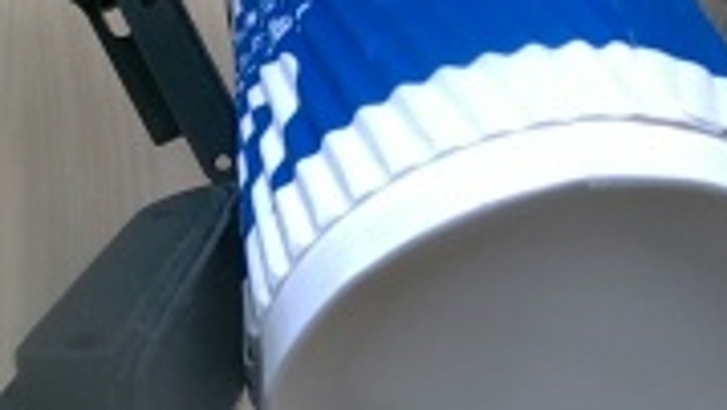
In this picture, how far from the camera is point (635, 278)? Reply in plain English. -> The distance between the lens and point (635, 278) is 0.071 m.
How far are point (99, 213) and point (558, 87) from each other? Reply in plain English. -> A straight line from point (99, 213) to point (558, 87) would be 0.235 m long.
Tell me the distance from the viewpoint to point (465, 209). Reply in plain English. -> The camera is separated from point (465, 209) by 0.063 m.
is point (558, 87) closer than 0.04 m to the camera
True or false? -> False
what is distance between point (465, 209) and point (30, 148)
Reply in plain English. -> Point (465, 209) and point (30, 148) sit about 0.274 m from each other.
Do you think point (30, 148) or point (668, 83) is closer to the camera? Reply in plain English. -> In the depth comparison of point (30, 148) and point (668, 83), the closer one is point (668, 83).
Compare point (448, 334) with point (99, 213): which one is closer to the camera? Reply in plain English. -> When point (448, 334) and point (99, 213) are compared by distance to the camera, the closer is point (448, 334).
